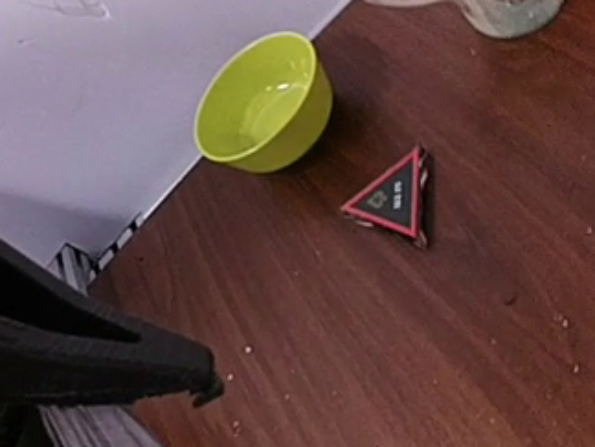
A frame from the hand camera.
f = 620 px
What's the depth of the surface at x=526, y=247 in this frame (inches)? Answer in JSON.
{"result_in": 12.7}

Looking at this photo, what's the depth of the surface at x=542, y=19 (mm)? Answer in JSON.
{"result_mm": 376}

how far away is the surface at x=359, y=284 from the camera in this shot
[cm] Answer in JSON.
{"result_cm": 37.9}

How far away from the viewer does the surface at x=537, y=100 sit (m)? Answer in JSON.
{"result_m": 0.361}

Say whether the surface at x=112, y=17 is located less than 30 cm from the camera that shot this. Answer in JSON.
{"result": false}

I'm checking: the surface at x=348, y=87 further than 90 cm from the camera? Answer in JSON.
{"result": false}

